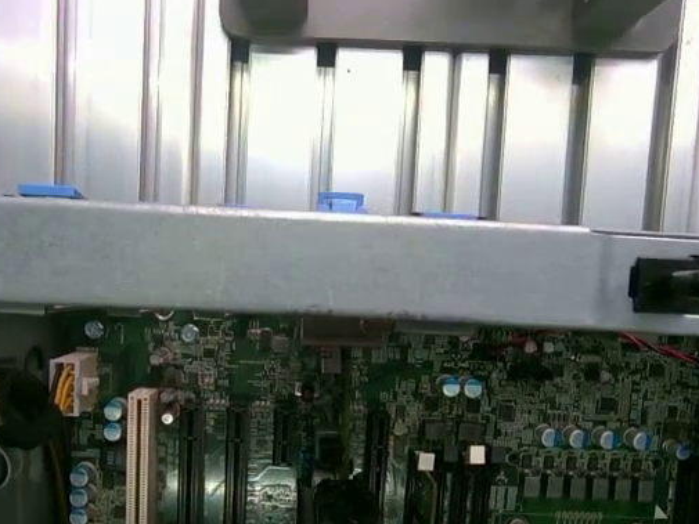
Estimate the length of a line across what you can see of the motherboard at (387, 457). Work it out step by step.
Actual size: about 27.3 cm
Edge pixels: (72, 446), (678, 468)
Size in the image = sqrt((678 - 72)^2 + (468 - 446)^2) = 606 px
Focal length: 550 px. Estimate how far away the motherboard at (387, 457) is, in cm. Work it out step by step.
Depth = focal length * actual size / size in the image = 550 * 27.3 / 606 = 24.8 cm
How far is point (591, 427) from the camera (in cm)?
24.4
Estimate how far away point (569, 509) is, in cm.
24.6
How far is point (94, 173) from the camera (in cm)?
24.6
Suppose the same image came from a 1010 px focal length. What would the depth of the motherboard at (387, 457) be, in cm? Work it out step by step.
Depth = focal length * actual size / size in the image = 1010 * 27.3 / 606 = 45.5 cm
